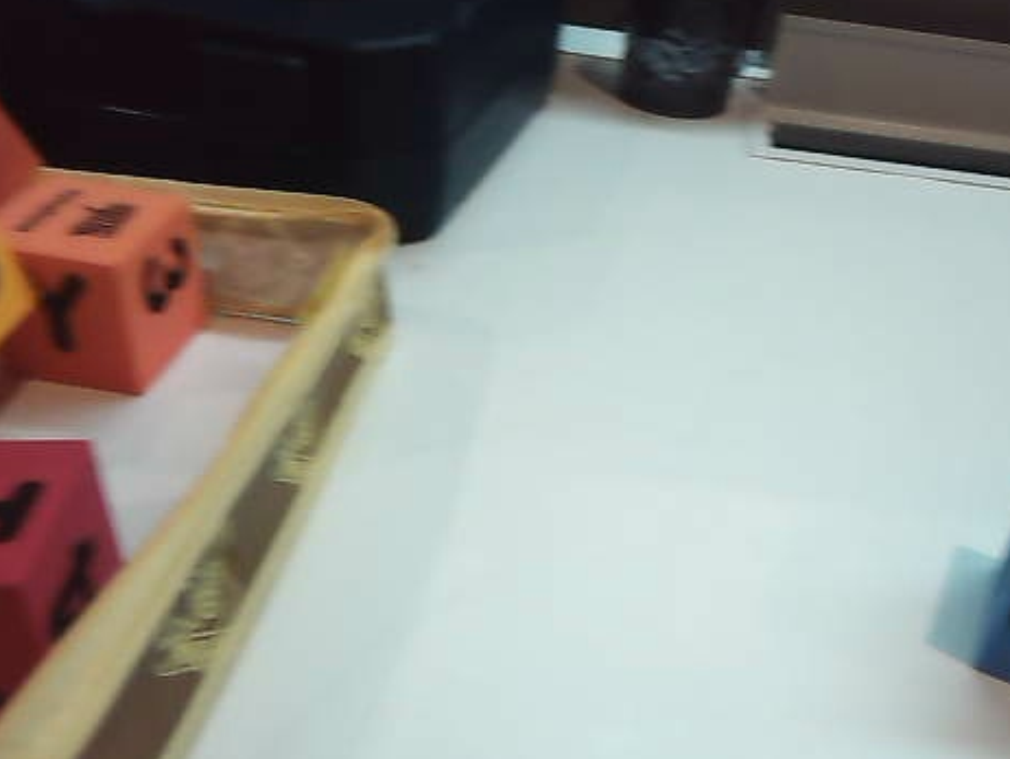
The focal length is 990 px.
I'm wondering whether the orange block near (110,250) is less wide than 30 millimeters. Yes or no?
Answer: no
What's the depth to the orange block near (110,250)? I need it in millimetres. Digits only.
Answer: 316
